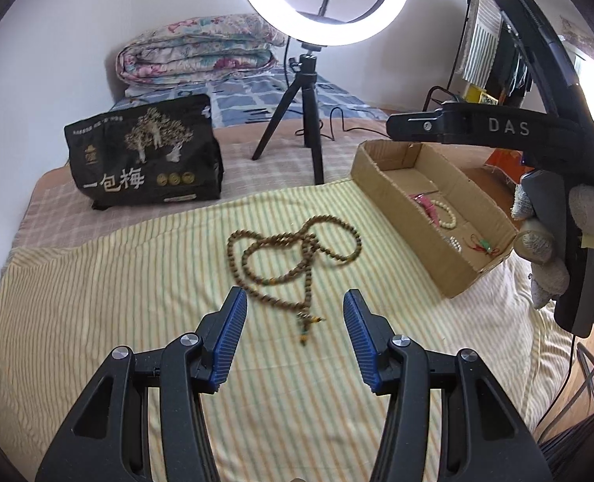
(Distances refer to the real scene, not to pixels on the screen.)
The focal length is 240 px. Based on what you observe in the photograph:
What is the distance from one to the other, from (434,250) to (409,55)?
2045mm

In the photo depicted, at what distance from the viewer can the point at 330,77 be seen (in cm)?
145.9

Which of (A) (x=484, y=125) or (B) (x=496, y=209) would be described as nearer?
(A) (x=484, y=125)

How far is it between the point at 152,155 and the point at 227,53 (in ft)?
2.853

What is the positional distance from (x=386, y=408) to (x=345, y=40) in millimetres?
433

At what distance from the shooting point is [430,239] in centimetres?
25.0

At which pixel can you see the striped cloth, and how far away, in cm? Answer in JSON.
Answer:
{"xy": [96, 299], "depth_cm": 19.8}

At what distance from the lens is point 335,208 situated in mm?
329

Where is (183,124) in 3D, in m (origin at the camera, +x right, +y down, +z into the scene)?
(-0.136, -0.139, 0.241)

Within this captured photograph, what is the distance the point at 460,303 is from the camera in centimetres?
24.6

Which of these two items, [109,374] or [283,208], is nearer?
[109,374]

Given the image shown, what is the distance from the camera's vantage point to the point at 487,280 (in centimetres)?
27.0

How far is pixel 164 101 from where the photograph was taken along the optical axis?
0.212 metres

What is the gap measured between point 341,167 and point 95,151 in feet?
1.309

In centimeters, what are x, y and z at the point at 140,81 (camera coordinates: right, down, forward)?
(-65.2, -65.8, 68.2)

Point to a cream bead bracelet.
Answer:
(447, 216)

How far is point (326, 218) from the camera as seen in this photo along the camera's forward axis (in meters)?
0.311

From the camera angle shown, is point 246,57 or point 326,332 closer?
point 326,332

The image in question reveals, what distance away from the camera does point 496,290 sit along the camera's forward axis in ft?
0.847
